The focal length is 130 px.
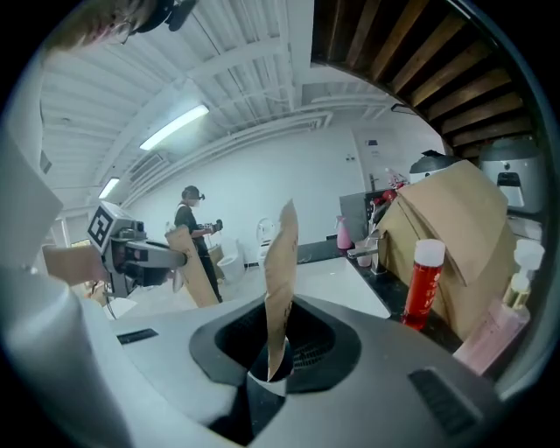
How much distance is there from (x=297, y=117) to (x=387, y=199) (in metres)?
2.005

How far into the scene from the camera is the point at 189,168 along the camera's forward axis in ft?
7.971

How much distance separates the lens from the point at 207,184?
2540mm

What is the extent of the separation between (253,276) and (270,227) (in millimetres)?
1034

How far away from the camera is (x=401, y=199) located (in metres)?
0.264

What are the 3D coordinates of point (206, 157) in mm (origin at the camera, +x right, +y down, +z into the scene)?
(-1522, -1412, 2312)

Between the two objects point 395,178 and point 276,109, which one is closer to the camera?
point 395,178

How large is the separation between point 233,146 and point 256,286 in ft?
8.656

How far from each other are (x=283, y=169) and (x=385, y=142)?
2.292m

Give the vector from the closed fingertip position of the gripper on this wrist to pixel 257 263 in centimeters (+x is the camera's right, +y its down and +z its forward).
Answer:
(-48.5, 74.6, 266.0)

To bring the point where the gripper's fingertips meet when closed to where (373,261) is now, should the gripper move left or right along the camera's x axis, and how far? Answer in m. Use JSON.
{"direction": "right", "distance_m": 0.374}

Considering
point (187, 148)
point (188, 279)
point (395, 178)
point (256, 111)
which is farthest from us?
point (187, 148)

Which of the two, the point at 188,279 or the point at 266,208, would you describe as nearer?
the point at 188,279

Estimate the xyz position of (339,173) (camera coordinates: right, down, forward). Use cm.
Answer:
(113.9, -102.0, 230.3)

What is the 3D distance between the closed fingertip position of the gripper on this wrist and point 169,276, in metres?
0.234

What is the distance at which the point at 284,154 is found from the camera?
2.322 metres

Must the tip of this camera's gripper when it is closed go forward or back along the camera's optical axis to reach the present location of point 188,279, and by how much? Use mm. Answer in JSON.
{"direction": "forward", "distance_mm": 91}

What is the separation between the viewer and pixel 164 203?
2685mm

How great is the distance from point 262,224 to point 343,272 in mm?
2086

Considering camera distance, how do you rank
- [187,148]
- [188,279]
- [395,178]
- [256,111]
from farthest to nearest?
[187,148]
[256,111]
[395,178]
[188,279]

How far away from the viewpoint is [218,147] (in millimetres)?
2081

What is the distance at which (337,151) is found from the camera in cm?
223.3

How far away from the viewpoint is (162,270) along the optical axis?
0.186 metres

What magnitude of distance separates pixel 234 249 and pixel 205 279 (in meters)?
2.551

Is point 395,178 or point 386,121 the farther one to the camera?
point 386,121

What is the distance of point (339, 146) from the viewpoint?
220.8 cm

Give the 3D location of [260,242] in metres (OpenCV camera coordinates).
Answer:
(-0.406, 0.323, 2.622)
